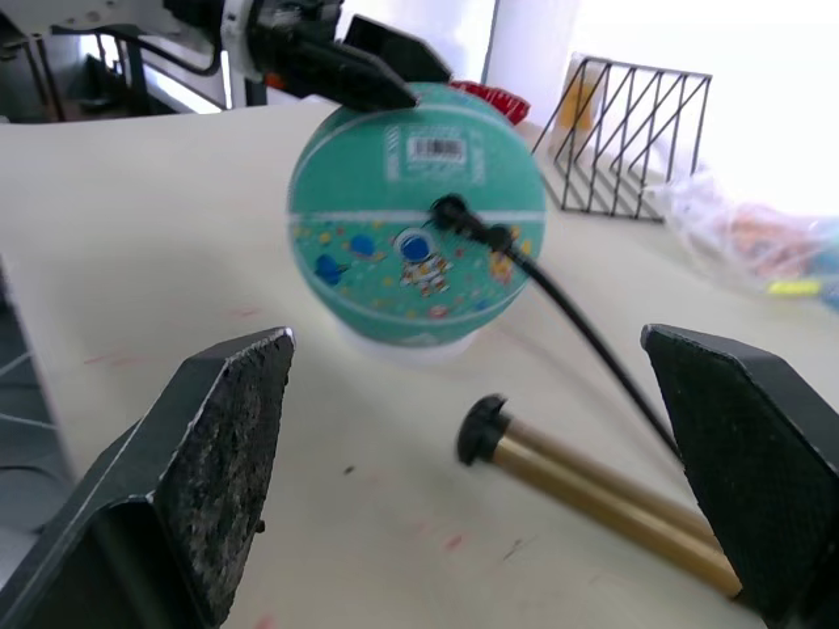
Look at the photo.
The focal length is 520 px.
Not the length, the width: how wide is the ball at pixel (x=407, y=282)? Round it. Tell me briefly.

About 6 inches across.

Estimate the camera's range to the ball at pixel (x=407, y=282). Round it. Tell me briefly.

11 inches or so.

